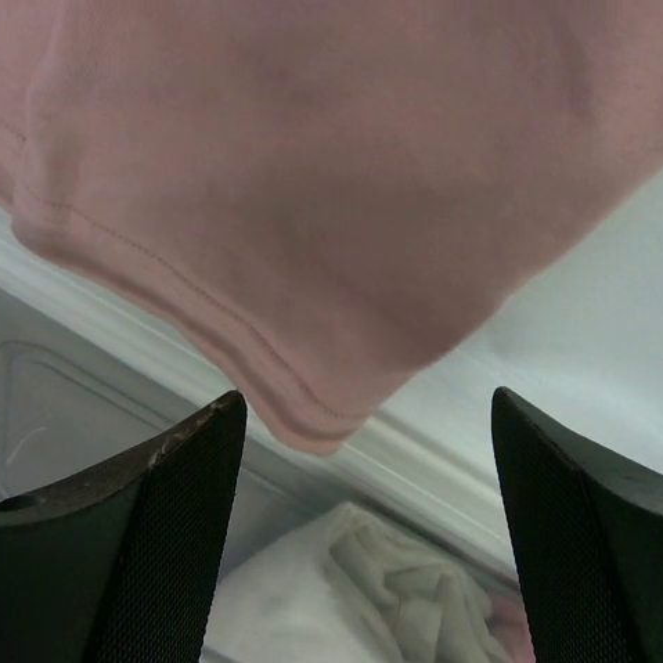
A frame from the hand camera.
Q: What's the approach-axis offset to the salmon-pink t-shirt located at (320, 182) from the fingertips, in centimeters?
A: To be level with the salmon-pink t-shirt located at (320, 182), the gripper must still advance 4.2 centimeters.
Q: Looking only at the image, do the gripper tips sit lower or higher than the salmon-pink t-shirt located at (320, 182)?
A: The gripper tips are lower in the image.
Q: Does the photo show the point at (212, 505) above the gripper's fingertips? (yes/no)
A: No.
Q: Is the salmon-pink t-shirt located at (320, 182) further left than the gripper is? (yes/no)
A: yes
